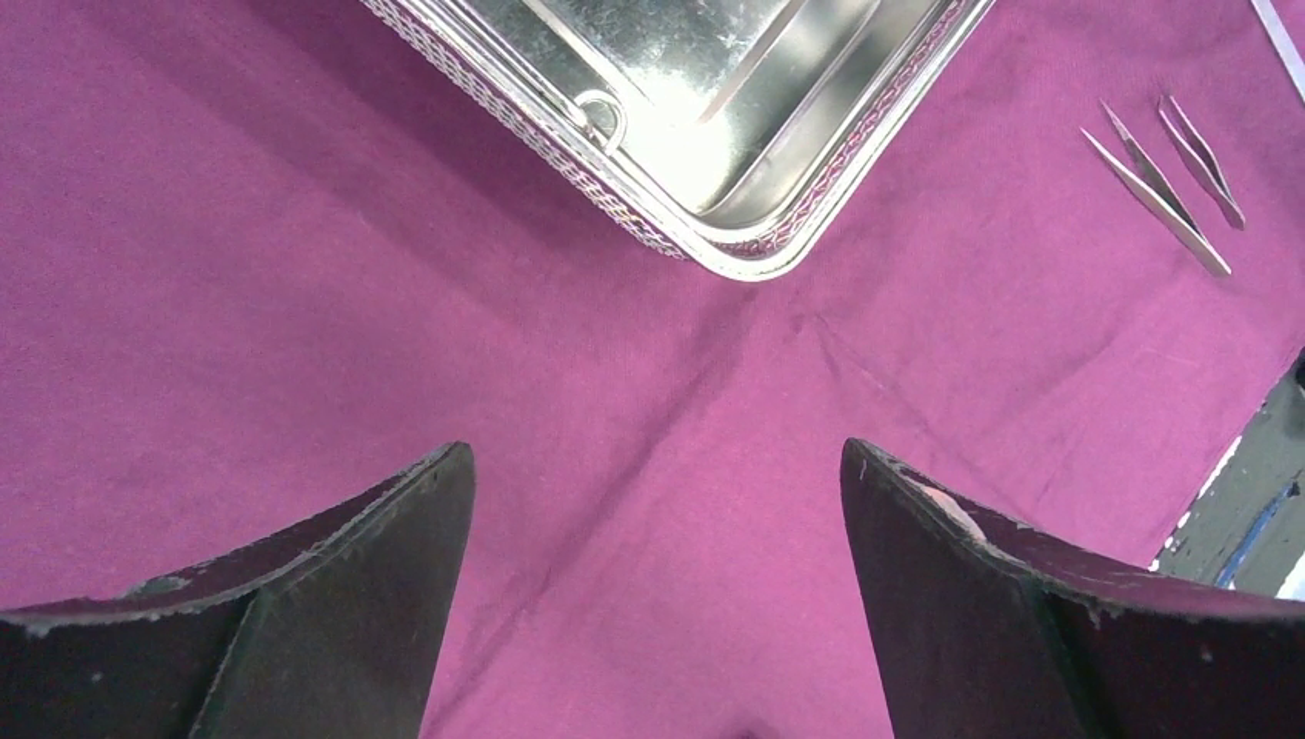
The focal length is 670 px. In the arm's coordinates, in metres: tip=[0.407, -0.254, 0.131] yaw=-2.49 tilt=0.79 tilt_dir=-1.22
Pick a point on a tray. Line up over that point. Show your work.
Tray: pixel (713, 111)
Going straight down, the gripper lands at: (572, 380)
Gap right in the image ≈ 0.054 m
Gap up in the image ≈ 0.102 m
Image right, in the arm's axes = (cos(yaw), sin(yaw)) = (cos(-2.49), sin(-2.49)) = (-0.795, -0.606)
Image up, in the arm's axes = (-sin(yaw), cos(yaw)) = (0.606, -0.795)
Move = gap right × image right + gap up × image up = 0.054 × (-0.795, -0.606) + 0.102 × (0.606, -0.795) = (0.019, -0.114) m
Target = tip + move = (0.407, -0.254) + (0.019, -0.114) = (0.426, -0.368) m
Distance to move = √(0.019² + (-0.114)²) = 0.116 m
Lined up before moving (within 0.02 m)? 0.116 ≥ 0.02, so no
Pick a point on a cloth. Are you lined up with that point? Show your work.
Cloth: pixel (319, 288)
Going straight down, the gripper lands at: (572, 380)
Gap right in the image ≈ -0.086 m
Gap up in the image ≈ 0.037 m
Image right, in the arm's axes = (cos(yaw), sin(yaw)) = (cos(-2.49), sin(-2.49)) = (-0.795, -0.606)
Image up, in the arm's axes = (-sin(yaw), cos(yaw)) = (0.606, -0.795)
Move = gap right × image right + gap up × image up = -0.086 × (-0.795, -0.606) + 0.037 × (0.606, -0.795) = (0.091, 0.023) m
Target = tip + move = (0.407, -0.254) + (0.091, 0.023) = (0.498, -0.231) m
Distance to move = √(0.091² + 0.023²) = 0.094 m
Lined up (within 0.02 m)? 0.094 ≥ 0.02, so no
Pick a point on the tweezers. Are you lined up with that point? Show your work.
Tweezers: pixel (1148, 183)
Going straight down, the gripper lands at: (572, 380)
Gap right in the image ≈ 0.297 m
Gap up in the image ≈ 0.086 m
Image right, in the arm's axes = (cos(yaw), sin(yaw)) = (cos(-2.49), sin(-2.49)) = (-0.795, -0.606)
Image up, in the arm's axes = (-sin(yaw), cos(yaw)) = (0.606, -0.795)
Move = gap right × image right + gap up × image up = 0.297 × (-0.795, -0.606) + 0.086 × (0.606, -0.795) = (-0.184, -0.248) m
Target = tip + move = (0.407, -0.254) + (-0.184, -0.248) = (0.223, -0.502) m
Distance to move = √((-0.184)² + (-0.248)²) = 0.309 m
Lined up (within 0.02 m)? 0.309 ≥ 0.02, so no
